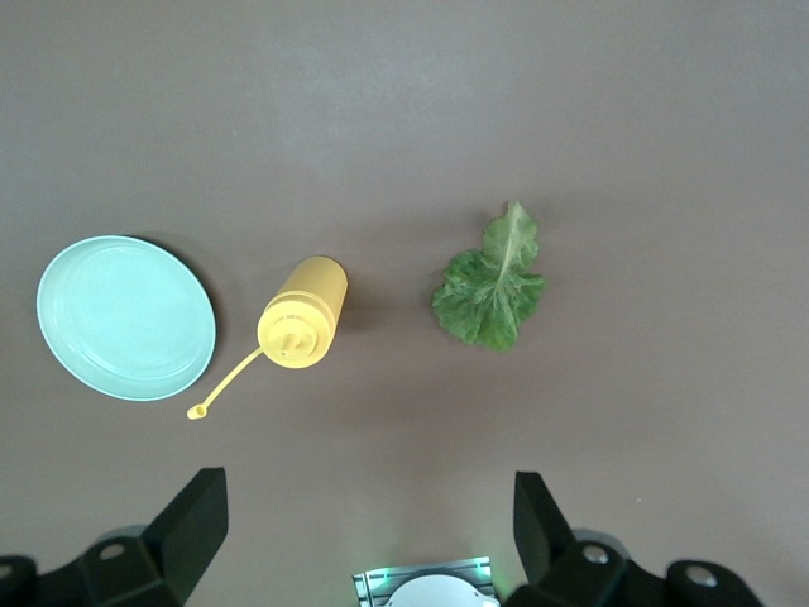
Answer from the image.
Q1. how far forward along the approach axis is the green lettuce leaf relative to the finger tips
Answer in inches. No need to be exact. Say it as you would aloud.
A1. fifteen inches

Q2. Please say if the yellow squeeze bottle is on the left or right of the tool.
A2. left

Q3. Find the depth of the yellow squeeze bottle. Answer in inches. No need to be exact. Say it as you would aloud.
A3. sixteen inches

